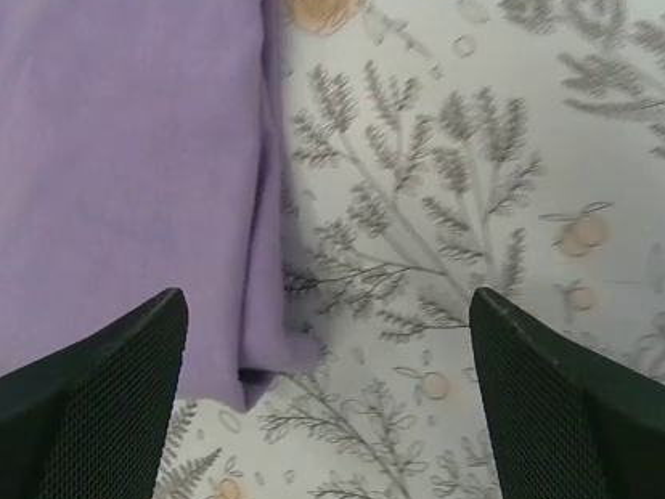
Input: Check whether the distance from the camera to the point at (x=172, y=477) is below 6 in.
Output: No
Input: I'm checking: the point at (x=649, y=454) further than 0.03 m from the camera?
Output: Yes
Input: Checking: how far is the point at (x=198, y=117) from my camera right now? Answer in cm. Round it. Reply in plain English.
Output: Seen from the camera, the point at (x=198, y=117) lies at a depth of 24 cm.
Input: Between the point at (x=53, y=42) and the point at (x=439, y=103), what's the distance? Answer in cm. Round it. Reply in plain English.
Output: A straight line from the point at (x=53, y=42) to the point at (x=439, y=103) would be 17 cm long.
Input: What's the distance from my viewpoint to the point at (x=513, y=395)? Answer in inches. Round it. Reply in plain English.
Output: From the viewpoint of this photo, the point at (x=513, y=395) is 5 in away.
